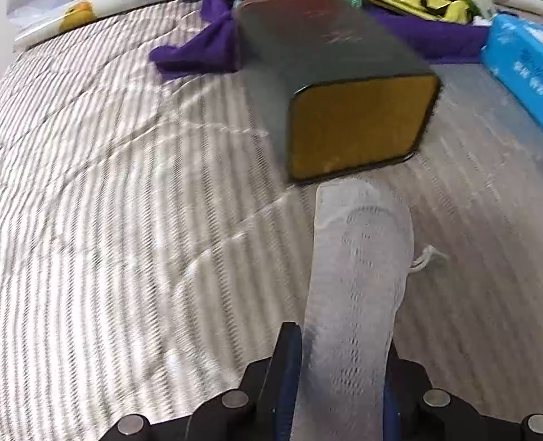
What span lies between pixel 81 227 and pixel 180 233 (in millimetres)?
63

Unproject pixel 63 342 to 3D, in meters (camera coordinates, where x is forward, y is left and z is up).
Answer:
(0.140, 0.105, -0.056)

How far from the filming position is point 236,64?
0.24 metres

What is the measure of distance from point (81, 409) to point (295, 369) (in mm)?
107

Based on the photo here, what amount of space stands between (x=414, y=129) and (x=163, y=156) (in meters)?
0.14

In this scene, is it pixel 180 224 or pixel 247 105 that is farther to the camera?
pixel 247 105

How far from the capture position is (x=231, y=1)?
280mm

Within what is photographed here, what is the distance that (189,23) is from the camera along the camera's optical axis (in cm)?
31.3

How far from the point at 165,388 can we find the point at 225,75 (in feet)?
0.71

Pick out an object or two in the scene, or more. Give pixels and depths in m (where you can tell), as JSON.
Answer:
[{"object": "long white mesh pouch", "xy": [355, 294]}, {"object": "dark green box", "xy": [339, 79], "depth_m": 0.133}]

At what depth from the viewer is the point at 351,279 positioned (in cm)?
9.4

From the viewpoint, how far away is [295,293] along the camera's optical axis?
0.15 m

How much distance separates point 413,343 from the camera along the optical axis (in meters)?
0.13

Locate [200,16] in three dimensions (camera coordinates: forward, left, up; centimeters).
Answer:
(31.0, 8.2, 21.1)

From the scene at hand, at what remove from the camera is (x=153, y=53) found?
0.747ft

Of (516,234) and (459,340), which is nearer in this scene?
(459,340)

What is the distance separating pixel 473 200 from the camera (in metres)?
0.17

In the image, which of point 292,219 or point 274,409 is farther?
point 292,219
